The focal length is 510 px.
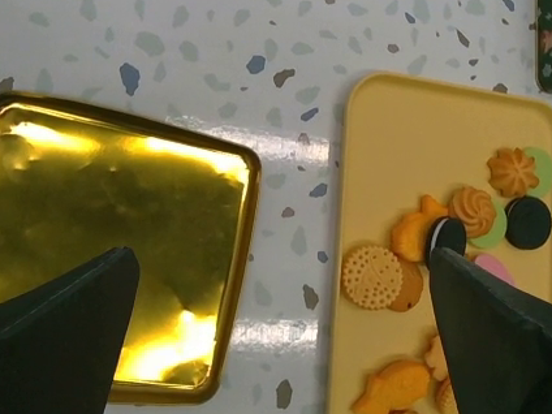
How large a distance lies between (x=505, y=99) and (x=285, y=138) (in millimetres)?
203

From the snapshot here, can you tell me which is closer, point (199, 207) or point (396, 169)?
point (199, 207)

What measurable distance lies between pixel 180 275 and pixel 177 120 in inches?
4.13

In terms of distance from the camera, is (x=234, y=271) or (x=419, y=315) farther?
(x=419, y=315)

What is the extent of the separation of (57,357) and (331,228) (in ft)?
0.959

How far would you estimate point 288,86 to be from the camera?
0.372 metres

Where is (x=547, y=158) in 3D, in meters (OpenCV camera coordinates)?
(0.241, -0.043, 0.433)

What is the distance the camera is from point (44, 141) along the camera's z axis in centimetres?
32.2

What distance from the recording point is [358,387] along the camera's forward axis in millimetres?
387

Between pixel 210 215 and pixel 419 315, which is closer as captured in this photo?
pixel 210 215

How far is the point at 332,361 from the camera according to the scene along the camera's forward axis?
1.235 feet

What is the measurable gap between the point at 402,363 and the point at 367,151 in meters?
0.163

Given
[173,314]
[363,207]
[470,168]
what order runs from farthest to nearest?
[470,168] > [363,207] > [173,314]

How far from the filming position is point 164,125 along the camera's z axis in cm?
33.6

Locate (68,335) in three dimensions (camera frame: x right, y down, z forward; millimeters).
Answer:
(-42, 26, 108)

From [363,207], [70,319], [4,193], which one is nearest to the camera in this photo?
[70,319]

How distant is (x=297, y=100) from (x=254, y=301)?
149 mm

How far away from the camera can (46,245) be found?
325mm

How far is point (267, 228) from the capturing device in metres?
0.369

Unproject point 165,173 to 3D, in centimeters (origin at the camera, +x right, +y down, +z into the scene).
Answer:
(-7.3, -2.3, 34.5)

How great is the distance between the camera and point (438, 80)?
0.411 meters

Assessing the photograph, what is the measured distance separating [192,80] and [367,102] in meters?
0.136

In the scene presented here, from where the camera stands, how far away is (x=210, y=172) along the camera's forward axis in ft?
1.158
